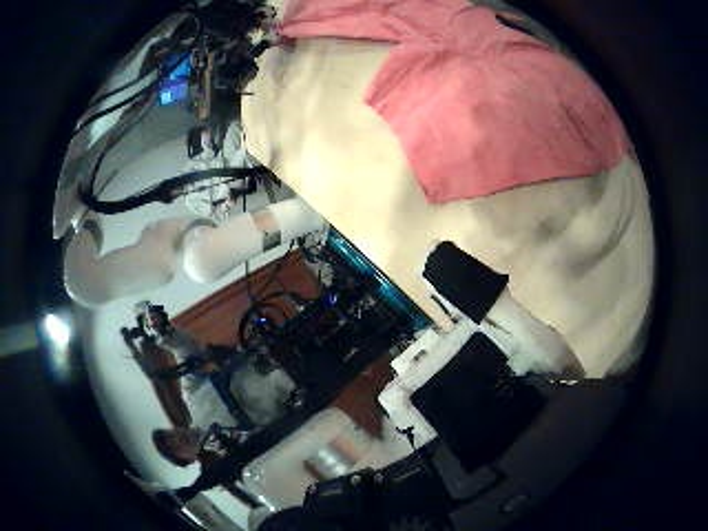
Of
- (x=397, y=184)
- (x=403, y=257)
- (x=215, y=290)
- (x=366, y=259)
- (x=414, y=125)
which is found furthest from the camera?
(x=215, y=290)

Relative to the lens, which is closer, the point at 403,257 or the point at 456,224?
the point at 456,224

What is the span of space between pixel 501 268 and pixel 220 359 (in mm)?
861

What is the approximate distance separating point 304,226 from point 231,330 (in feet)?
4.618

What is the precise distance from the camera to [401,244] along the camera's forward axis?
23.2 centimetres

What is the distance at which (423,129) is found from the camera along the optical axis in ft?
0.448

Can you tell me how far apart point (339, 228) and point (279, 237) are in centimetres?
13.5

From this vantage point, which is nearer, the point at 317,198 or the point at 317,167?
the point at 317,167

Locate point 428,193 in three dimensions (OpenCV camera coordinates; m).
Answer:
(0.089, -0.076, 0.169)

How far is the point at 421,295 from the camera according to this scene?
0.246 metres

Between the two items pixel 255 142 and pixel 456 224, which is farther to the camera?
pixel 255 142

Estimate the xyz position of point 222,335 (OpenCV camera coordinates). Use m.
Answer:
(-1.096, 0.644, 1.138)

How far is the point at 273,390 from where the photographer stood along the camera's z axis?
55.8 centimetres

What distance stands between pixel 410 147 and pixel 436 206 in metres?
0.075

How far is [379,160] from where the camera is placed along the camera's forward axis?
0.634 ft

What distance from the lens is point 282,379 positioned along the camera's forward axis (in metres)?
0.587

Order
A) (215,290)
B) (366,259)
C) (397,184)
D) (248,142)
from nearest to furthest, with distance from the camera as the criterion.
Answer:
(397,184), (366,259), (248,142), (215,290)

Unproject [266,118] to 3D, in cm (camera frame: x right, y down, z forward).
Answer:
(-20.9, -36.2, 30.8)

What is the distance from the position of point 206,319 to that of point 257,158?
1456 mm

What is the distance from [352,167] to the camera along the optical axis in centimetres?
22.7

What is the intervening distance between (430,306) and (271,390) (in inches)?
29.13

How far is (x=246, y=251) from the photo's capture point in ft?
0.962

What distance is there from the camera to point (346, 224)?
29.6cm
